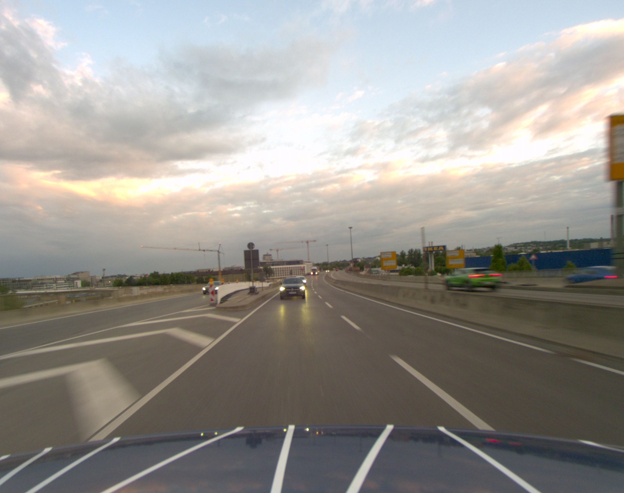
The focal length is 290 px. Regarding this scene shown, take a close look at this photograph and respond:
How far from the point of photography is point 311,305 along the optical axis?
18.6 meters

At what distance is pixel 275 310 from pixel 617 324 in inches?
463

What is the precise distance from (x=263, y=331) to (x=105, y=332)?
18.7 feet

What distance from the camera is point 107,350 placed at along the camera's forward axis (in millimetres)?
6858

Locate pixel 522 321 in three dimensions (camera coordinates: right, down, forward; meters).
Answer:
(5.34, 1.95, 7.69)

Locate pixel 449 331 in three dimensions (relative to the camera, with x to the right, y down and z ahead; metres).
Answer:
(4.05, 2.55, 8.79)

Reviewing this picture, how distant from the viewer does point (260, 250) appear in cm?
2389

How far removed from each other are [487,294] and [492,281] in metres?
0.84

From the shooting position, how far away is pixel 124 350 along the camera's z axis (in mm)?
6735

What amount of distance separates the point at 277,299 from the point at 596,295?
58.0 ft

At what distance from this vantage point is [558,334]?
21.9 feet

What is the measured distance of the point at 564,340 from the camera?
645 cm

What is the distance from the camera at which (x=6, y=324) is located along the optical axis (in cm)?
1078

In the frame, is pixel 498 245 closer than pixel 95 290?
No

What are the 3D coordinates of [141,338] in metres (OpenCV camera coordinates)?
(-5.16, 2.76, 8.19)

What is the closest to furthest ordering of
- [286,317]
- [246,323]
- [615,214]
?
[246,323], [286,317], [615,214]

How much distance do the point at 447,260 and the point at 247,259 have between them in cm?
4686

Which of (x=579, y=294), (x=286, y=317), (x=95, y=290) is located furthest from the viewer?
(x=95, y=290)

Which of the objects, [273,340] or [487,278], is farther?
[487,278]

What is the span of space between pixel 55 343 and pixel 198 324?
420cm

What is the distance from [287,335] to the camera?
29.0 feet

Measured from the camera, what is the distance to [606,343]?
5.70 metres

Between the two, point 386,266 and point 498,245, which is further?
point 498,245
